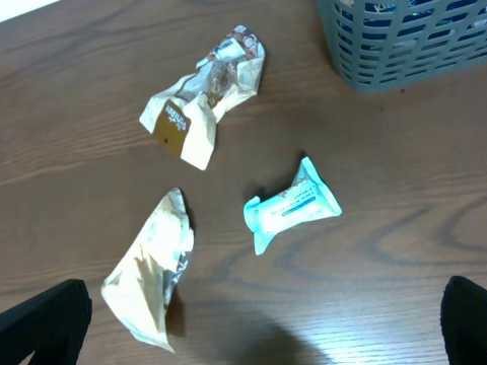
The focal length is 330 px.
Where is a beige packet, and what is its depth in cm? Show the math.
Pixel: (139, 284)
Edge pixels: (134, 336), (158, 203)
Apparent span = sqrt((158 - 134)^2 + (336 - 203)^2) = 135 px
Physical span ≈ 17.7 cm
Distance = focal length * physical span / apparent span = 330 * 17.7 / 135 = 43.3 cm
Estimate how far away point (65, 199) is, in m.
0.543
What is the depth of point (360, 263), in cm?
42.5
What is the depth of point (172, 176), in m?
0.508
